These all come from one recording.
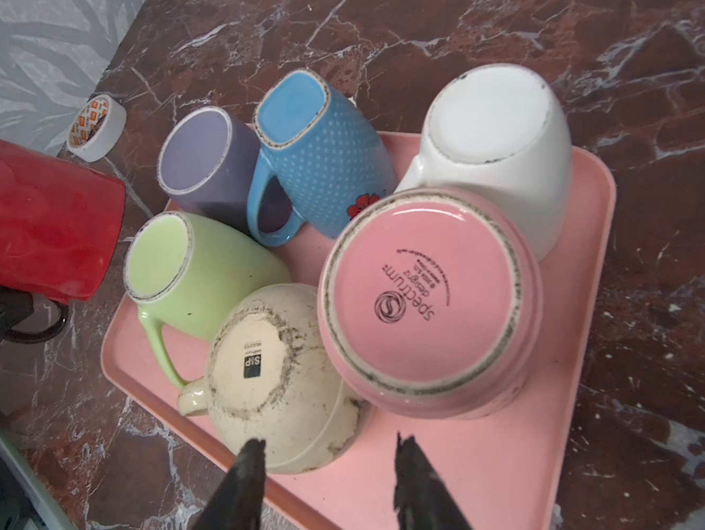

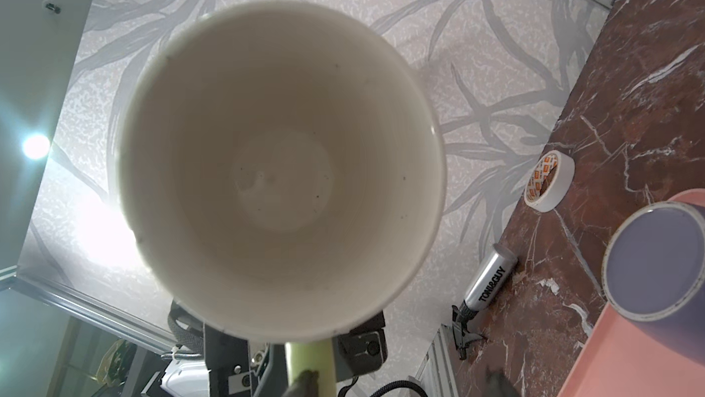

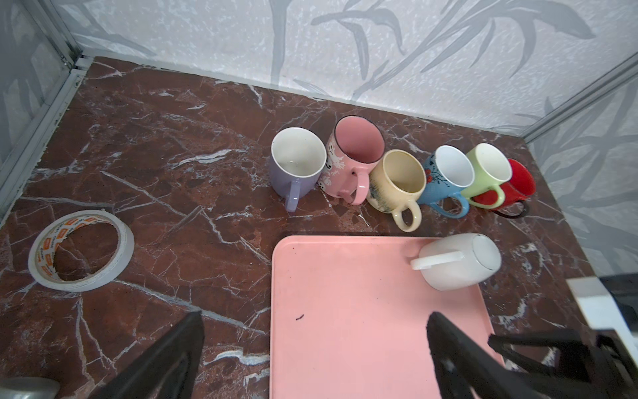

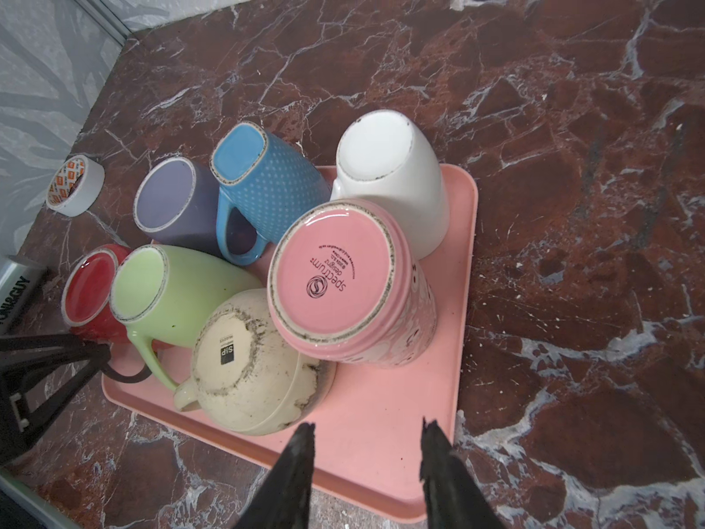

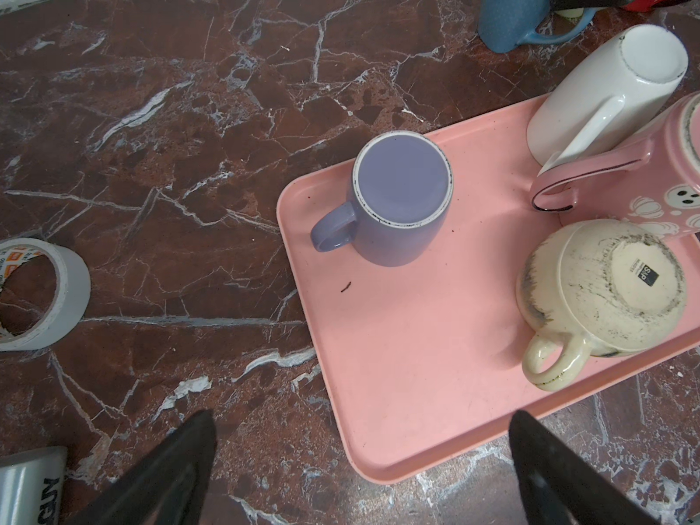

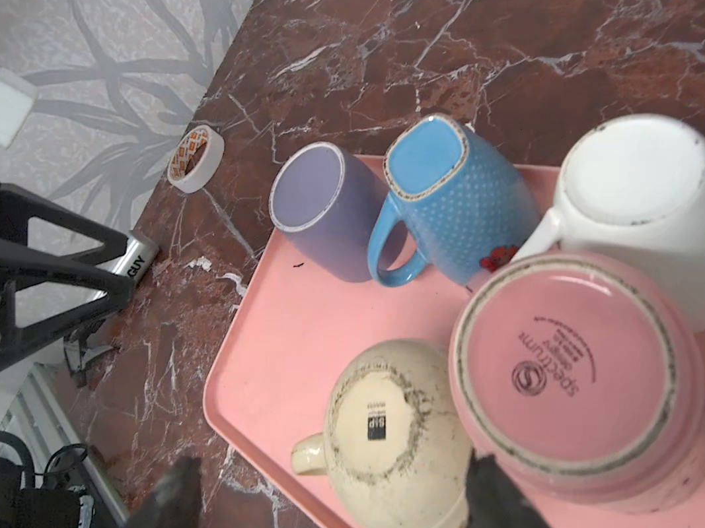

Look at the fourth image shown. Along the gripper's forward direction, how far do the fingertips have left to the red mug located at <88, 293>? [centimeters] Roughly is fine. About 17 centimeters.
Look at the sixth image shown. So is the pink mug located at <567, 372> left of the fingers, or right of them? Right.
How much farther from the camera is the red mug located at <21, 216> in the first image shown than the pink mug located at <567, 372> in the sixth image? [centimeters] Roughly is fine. 5 centimeters.
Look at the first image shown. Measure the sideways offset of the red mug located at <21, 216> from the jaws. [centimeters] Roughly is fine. 18 centimeters left.
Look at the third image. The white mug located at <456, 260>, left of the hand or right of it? Right.
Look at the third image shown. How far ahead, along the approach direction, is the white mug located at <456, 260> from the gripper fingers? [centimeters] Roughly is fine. About 20 centimeters.
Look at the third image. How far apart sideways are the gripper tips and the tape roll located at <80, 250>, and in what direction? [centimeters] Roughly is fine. 31 centimeters left.
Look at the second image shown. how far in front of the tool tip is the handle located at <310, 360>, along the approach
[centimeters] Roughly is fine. About 1 centimeter.
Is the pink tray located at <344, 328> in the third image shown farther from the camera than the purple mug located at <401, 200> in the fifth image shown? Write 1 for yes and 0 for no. 1
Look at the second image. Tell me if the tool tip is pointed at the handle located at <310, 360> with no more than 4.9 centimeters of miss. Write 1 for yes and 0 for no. 1
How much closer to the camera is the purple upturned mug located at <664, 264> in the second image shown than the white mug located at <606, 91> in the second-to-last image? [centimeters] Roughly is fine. 4 centimeters.
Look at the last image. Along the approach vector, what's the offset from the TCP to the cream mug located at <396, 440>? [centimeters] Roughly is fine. About 9 centimeters.
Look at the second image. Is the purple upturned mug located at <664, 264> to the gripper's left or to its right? Right.
